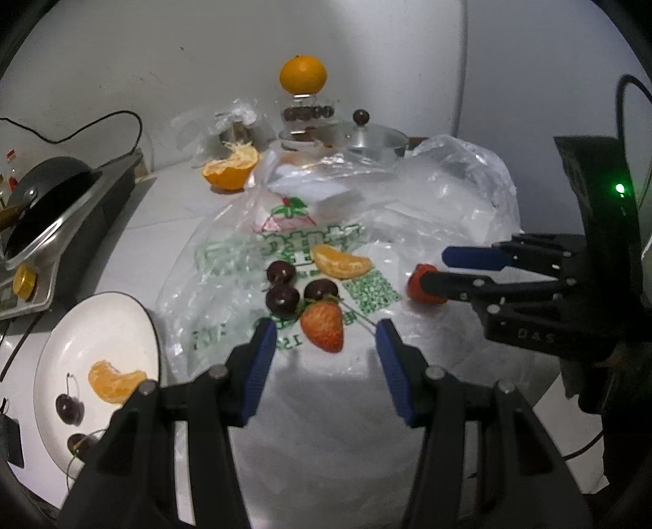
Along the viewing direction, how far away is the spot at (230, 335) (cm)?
Estimated at 18.7cm.
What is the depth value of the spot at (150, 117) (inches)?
Approximately 16.4in.
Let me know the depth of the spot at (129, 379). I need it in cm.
It's roughly 13.0cm from the lens.
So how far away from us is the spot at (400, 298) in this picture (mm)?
That's 220mm.
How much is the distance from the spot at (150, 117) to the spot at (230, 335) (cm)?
Estimated: 58.1cm.
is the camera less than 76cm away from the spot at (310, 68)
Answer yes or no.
Yes.
